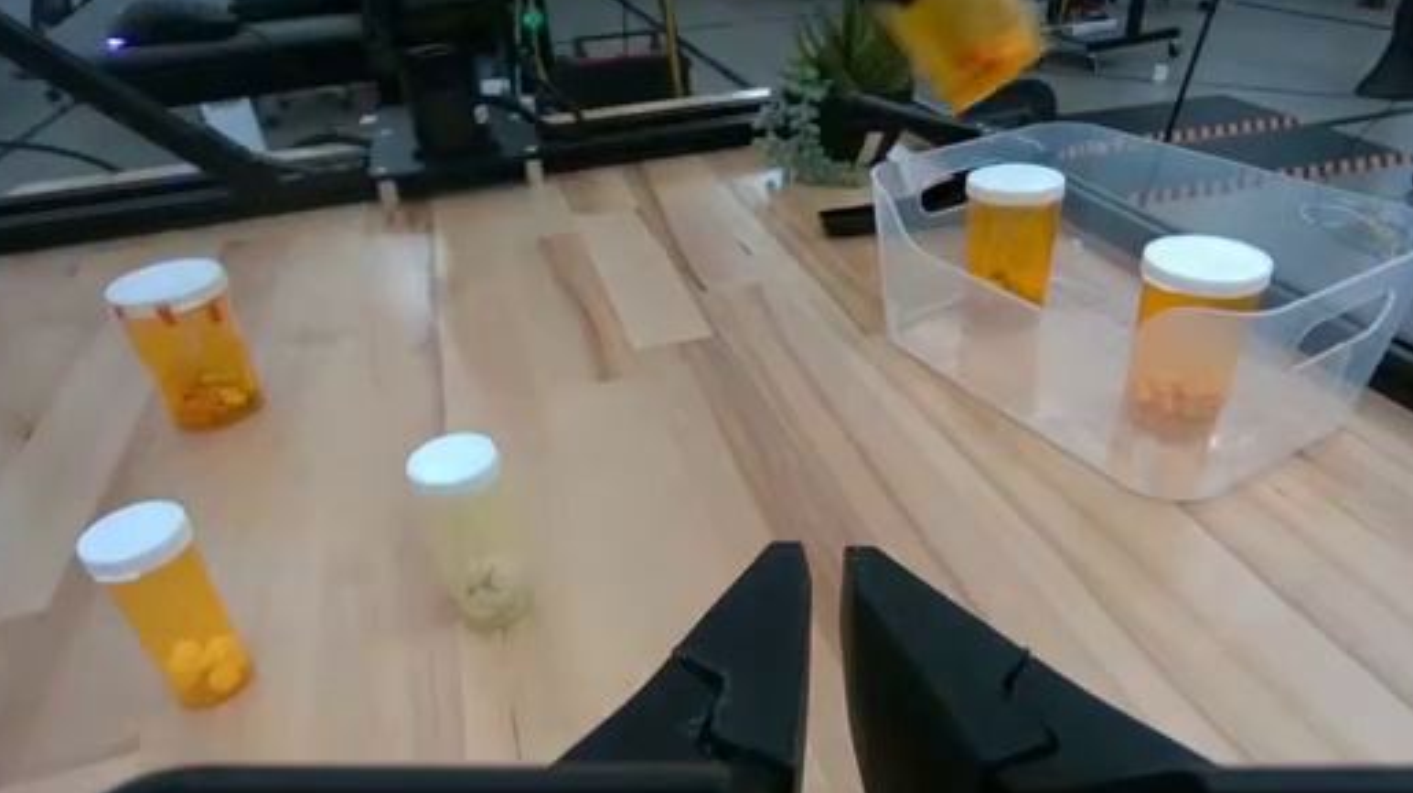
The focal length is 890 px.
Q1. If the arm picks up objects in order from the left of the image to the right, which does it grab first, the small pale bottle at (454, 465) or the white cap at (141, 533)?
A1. The white cap

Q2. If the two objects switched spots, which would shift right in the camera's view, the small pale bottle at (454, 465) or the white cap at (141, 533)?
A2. The white cap

